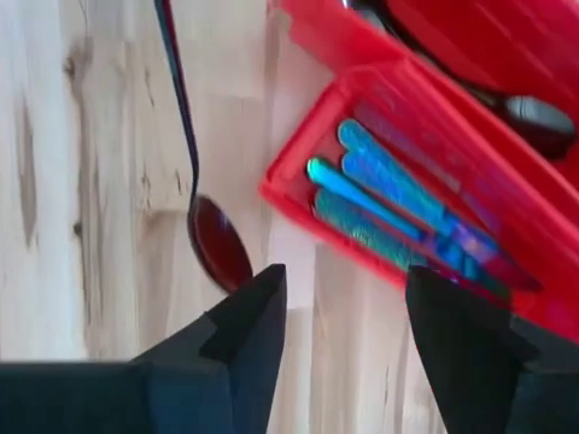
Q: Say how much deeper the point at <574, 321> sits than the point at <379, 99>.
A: 6.9 centimetres
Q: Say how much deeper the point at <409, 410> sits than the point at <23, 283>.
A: 7.4 centimetres
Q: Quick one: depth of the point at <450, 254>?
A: 33.4 centimetres
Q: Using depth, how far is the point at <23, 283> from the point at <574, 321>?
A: 42.9 centimetres
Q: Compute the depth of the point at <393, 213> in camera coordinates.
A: 31.9 centimetres
